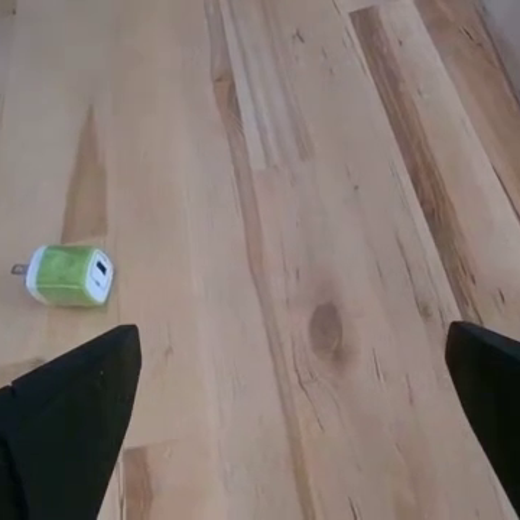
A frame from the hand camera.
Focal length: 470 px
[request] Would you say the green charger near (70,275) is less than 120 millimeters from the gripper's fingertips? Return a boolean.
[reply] false
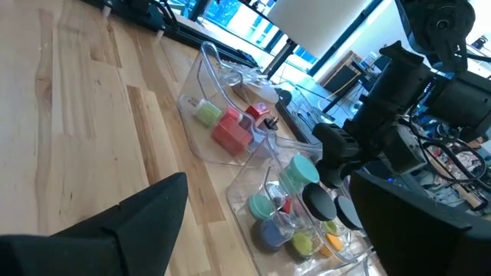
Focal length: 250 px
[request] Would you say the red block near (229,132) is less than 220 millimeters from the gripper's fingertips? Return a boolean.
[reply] false
